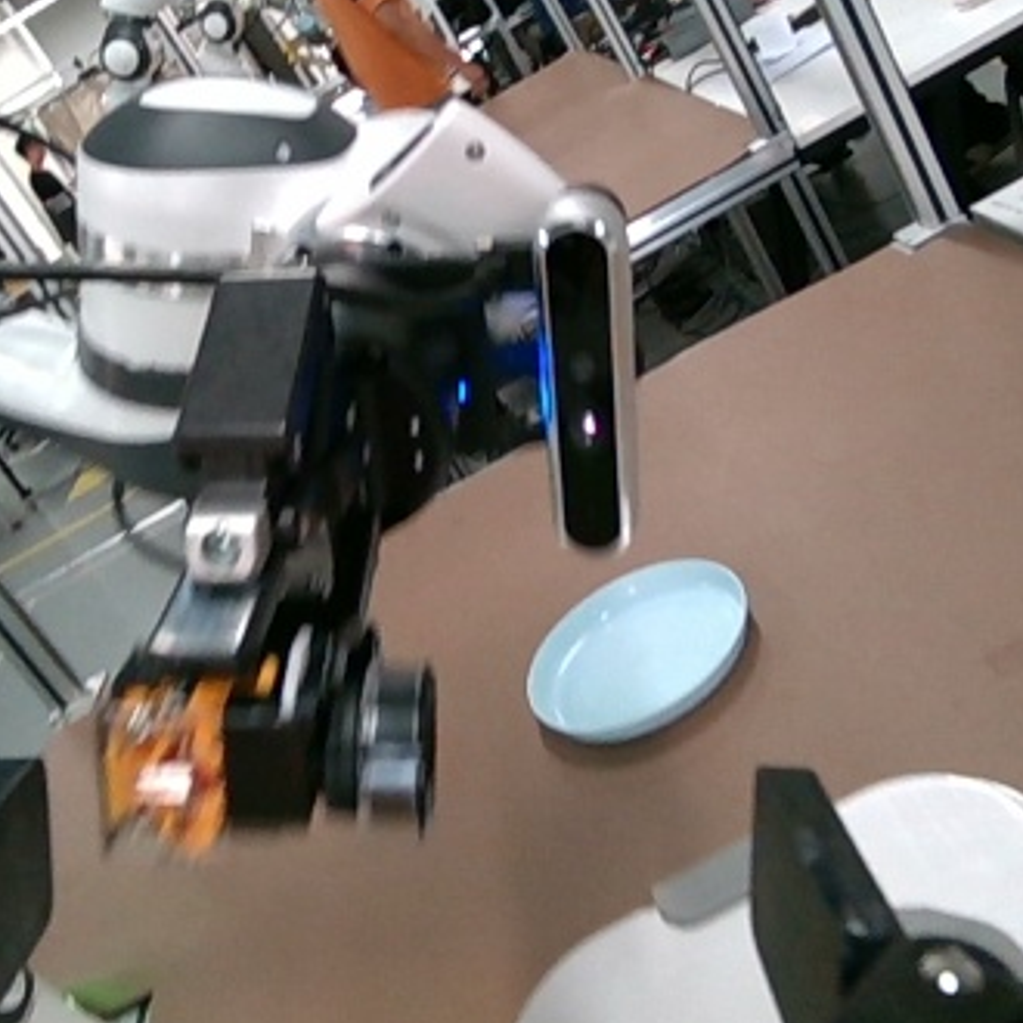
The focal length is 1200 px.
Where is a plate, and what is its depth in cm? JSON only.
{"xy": [646, 646], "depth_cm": 91.7}
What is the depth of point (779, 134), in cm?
203.9
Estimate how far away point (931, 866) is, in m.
0.432
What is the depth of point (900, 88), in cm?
128.3
